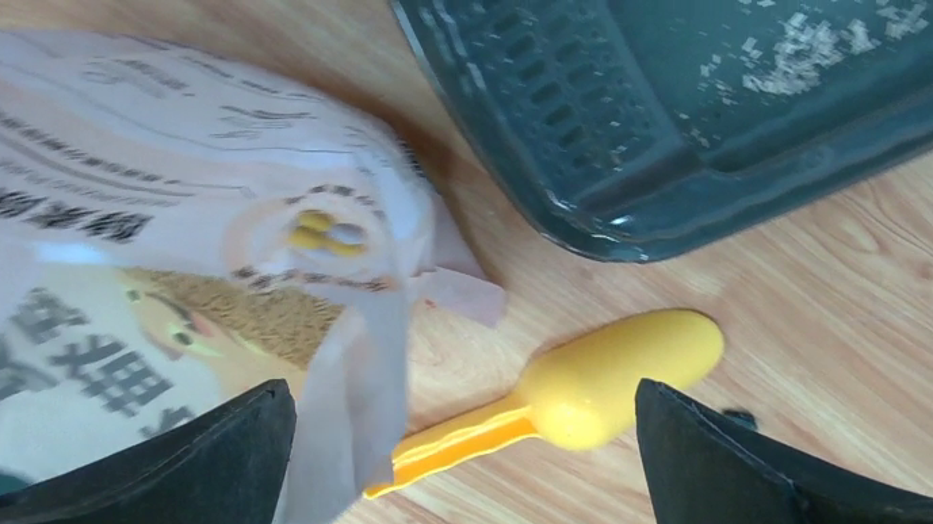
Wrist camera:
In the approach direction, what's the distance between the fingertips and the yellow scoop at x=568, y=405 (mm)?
Still 84 millimeters.
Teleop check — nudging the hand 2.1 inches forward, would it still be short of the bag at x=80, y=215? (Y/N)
N
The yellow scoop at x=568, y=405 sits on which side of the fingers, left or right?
My answer: right.
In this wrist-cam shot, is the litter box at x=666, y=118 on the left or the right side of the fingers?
Looks like right.
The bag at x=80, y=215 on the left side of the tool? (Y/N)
Y
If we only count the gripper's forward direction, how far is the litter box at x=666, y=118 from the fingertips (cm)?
Something like 13 centimeters.
